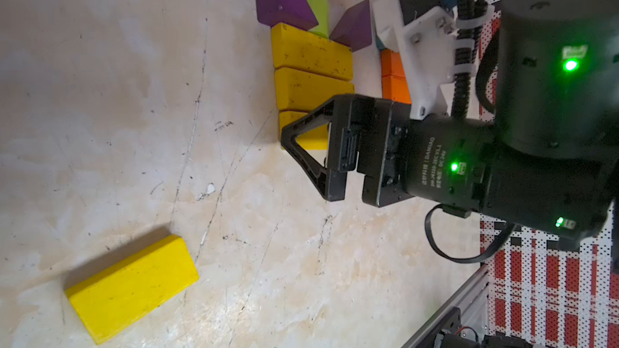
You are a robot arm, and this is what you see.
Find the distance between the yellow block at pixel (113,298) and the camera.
16.4 centimetres.
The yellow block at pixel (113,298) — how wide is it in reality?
3.2 centimetres.
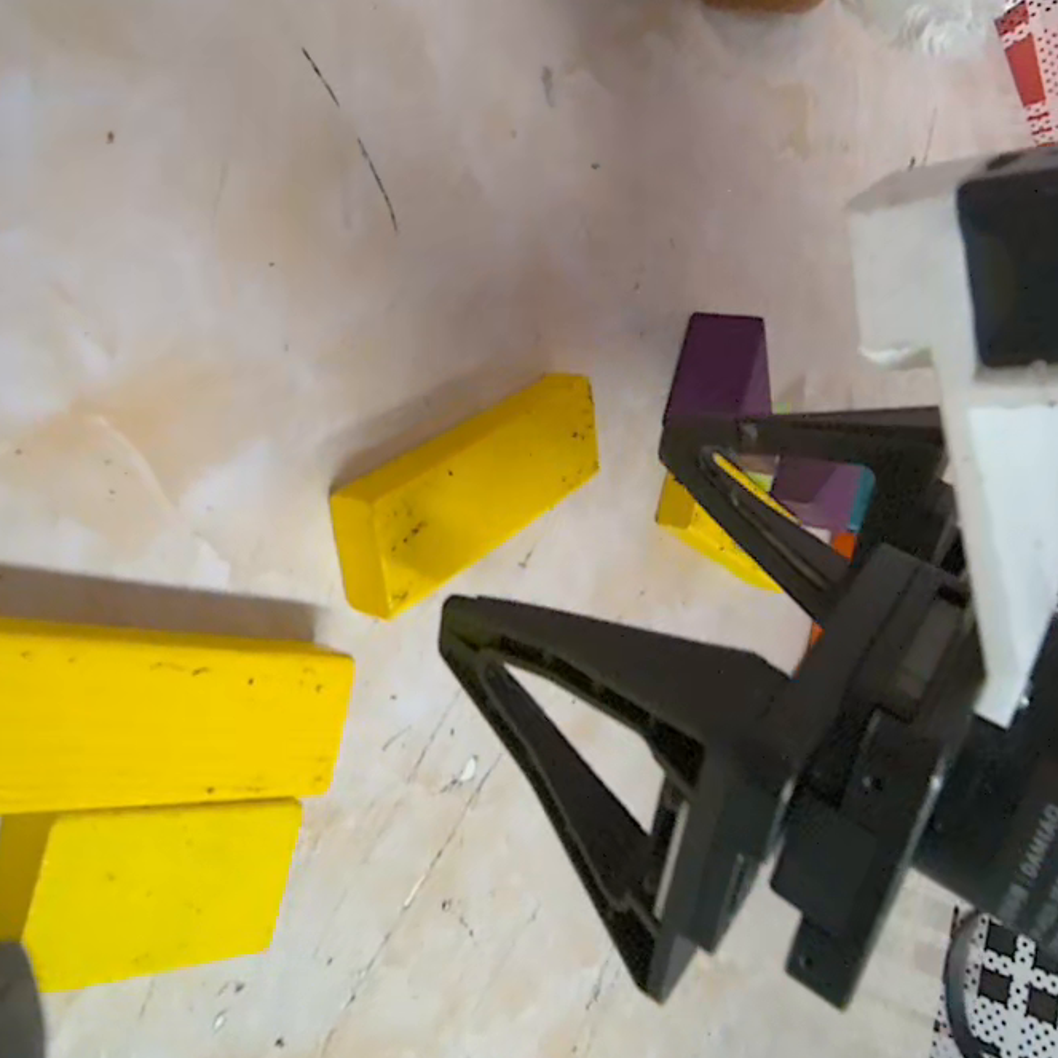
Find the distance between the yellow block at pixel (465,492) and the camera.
27.2 centimetres.
